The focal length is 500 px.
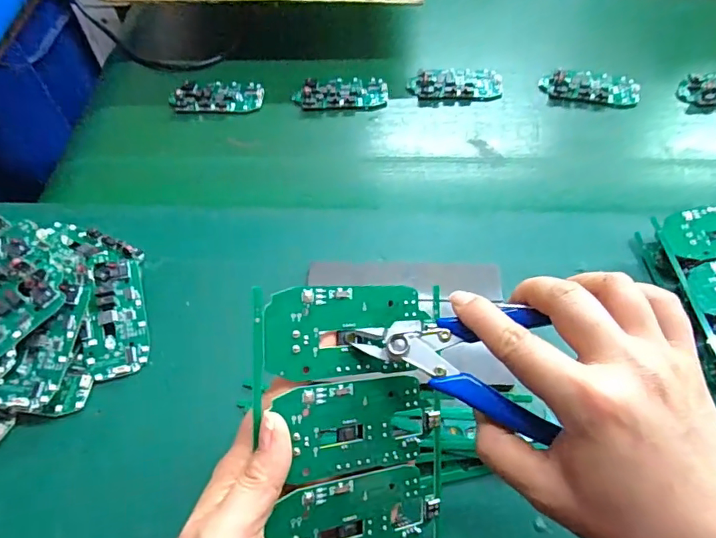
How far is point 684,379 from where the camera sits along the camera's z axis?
20.5cm

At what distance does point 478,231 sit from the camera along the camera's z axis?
0.435 m

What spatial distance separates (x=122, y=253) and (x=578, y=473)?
35.2cm

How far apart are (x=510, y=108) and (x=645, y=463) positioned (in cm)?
40.7

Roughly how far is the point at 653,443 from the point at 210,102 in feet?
1.577

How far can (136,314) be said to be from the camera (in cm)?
37.5

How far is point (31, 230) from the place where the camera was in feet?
1.198

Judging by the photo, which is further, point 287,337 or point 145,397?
point 145,397

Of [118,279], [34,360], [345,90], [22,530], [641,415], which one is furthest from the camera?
[345,90]

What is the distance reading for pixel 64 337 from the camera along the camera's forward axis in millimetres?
349

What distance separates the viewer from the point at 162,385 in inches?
14.15

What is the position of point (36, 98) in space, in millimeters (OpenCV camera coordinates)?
(-441, -234, 686)

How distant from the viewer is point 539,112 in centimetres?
51.6

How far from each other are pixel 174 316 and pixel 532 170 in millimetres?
341

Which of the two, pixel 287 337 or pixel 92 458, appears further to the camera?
pixel 92 458

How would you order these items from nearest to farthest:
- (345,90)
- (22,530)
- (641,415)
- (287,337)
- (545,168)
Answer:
(641,415) → (287,337) → (22,530) → (545,168) → (345,90)

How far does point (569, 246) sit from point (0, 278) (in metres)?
0.430

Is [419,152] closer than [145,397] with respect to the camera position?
No

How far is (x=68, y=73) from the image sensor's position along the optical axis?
732mm

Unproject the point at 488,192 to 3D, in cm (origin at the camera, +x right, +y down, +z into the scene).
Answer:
(11.9, -7.0, 45.7)

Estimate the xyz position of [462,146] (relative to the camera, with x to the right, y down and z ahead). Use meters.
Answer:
(0.101, -0.119, 0.484)

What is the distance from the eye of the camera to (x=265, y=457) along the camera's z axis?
0.703ft

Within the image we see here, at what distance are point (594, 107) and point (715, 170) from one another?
0.125 metres
